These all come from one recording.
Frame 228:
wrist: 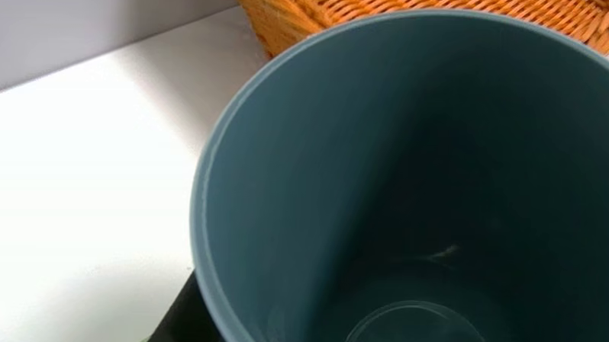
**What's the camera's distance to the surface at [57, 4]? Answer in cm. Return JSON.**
{"answer_cm": 27.4}

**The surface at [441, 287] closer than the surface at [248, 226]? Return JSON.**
{"answer": false}

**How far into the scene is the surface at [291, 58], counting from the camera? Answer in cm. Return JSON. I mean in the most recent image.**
{"answer_cm": 8.2}

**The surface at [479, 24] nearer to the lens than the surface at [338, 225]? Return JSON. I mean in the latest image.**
{"answer": true}

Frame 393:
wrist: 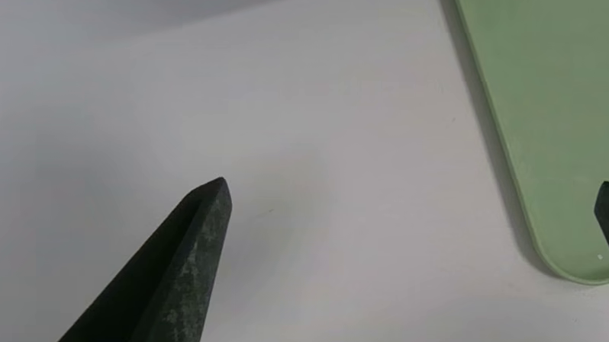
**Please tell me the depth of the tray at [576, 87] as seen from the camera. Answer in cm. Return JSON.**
{"answer_cm": 28.9}

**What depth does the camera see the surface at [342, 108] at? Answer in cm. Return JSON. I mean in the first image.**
{"answer_cm": 9.7}

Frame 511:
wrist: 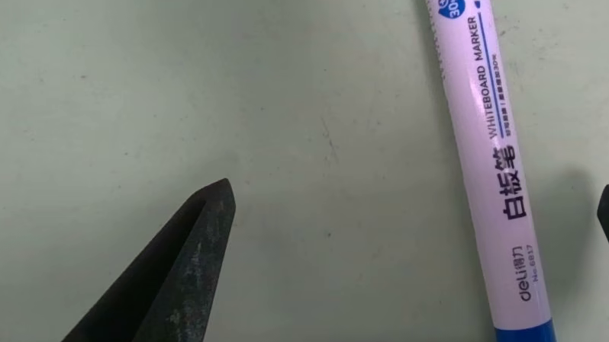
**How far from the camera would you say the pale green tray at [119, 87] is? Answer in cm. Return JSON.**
{"answer_cm": 16.4}

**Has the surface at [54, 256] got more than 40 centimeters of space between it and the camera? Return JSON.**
{"answer": false}

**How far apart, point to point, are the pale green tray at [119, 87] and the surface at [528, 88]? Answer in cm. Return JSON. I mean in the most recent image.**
{"answer_cm": 12.3}

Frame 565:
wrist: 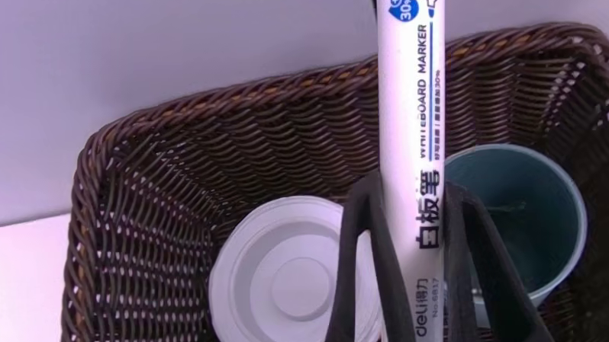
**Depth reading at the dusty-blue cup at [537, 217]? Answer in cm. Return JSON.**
{"answer_cm": 24.9}

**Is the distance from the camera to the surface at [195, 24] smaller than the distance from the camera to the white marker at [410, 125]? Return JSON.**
{"answer": false}

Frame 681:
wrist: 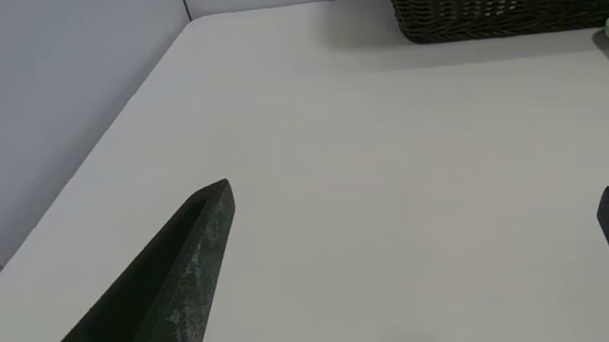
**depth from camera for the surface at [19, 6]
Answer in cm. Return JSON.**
{"answer_cm": 37.2}

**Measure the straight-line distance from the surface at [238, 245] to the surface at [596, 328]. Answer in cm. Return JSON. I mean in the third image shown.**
{"answer_cm": 10.7}

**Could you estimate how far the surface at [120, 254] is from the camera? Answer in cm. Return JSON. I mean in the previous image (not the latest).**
{"answer_cm": 29.2}

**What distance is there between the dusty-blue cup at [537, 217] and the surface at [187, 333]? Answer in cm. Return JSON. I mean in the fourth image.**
{"answer_cm": 22.2}

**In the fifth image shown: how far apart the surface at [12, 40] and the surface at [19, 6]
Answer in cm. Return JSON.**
{"answer_cm": 2.7}

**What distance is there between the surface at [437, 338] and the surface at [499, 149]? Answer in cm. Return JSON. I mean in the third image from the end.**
{"answer_cm": 5.8}

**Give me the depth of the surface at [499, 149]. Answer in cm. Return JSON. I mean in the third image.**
{"answer_cm": 11.9}

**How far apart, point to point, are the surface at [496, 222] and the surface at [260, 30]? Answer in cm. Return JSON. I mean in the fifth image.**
{"answer_cm": 38.6}

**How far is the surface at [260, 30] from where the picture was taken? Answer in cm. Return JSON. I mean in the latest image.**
{"answer_cm": 56.1}

